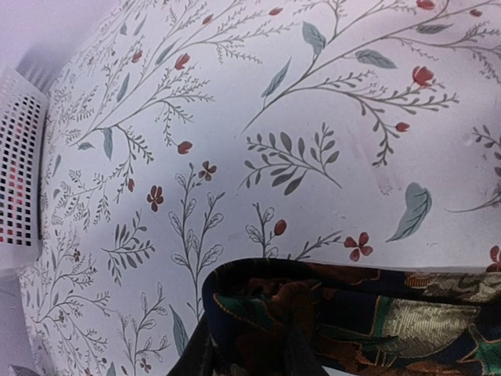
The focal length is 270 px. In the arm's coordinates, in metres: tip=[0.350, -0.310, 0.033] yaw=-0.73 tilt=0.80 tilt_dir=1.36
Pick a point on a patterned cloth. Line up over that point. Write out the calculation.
Patterned cloth: at (368, 321)
Going straight down, the gripper lands at: (278, 304)
Error right in the image ≈ 0.044 m
Error up in the image ≈ -0.004 m
Image right, in the arm's axes = (cos(yaw), sin(yaw)) = (cos(-0.73), sin(-0.73)) = (0.745, -0.667)
Image up, in the arm's axes = (-sin(yaw), cos(yaw)) = (0.667, 0.745)
Move = error right · image right + error up · image up = 0.044 · (0.745, -0.667) + (-0.004) · (0.667, 0.745) = (0.030, -0.032) m
New position = tip + move = (0.350, -0.310) + (0.030, -0.032) = (0.380, -0.342) m
Distance to move = √(0.030² + (-0.032)²) = 0.044 m
Lined up already (within 0.02 m)? 0.044 ≥ 0.02, so no
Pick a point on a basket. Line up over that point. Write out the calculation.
Basket: at (23, 105)
Going straight down, the gripper lands at: (278, 304)
Error right in the image ≈ -0.371 m
Error up in the image ≈ 0.213 m
Image right, in the arm's axes = (cos(yaw), sin(yaw)) = (cos(-0.73), sin(-0.73)) = (0.745, -0.667)
Image up, in the arm's axes = (-sin(yaw), cos(yaw)) = (0.667, 0.745)
Move = error right · image right + error up · image up = -0.371 · (0.745, -0.667) + 0.213 · (0.667, 0.745) = (-0.134, 0.406) m
New position = tip + move = (0.350, -0.310) + (-0.134, 0.406) = (0.216, 0.096) m
Distance to move = √((-0.134)² + 0.406²) = 0.428 m
Lined up already (within 0.02 m)? 0.428 ≥ 0.02, so no
